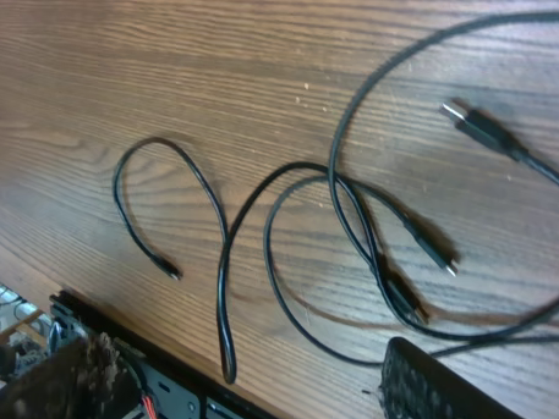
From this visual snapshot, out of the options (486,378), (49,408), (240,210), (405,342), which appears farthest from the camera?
(240,210)

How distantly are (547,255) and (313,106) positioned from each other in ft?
0.52

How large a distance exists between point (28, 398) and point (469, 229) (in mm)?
232

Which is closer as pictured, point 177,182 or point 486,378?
point 486,378

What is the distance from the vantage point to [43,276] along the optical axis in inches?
19.82

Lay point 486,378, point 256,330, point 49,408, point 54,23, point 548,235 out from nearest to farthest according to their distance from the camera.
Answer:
1. point 49,408
2. point 548,235
3. point 486,378
4. point 256,330
5. point 54,23

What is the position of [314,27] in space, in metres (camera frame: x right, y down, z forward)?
(0.022, -0.113, 0.249)

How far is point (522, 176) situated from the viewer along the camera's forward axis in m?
0.22

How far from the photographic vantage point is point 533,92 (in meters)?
0.20

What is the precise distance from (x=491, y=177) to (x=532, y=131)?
1.17 inches

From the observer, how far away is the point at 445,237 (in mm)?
244

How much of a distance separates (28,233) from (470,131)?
51.6cm

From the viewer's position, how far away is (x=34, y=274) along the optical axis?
1.687ft

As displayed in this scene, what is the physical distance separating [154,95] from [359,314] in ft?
0.78

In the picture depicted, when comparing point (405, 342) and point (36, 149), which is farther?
point (36, 149)

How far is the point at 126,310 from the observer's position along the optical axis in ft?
1.40

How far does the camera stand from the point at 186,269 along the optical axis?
0.36 m

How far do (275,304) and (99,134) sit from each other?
234 millimetres

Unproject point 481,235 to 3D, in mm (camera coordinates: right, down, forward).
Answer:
(115, 15, 234)

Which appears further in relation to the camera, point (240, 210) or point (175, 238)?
point (175, 238)

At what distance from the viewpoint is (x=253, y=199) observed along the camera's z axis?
0.30 metres

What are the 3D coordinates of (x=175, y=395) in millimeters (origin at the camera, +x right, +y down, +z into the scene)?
(-102, 183, 381)

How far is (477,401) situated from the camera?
0.219 feet
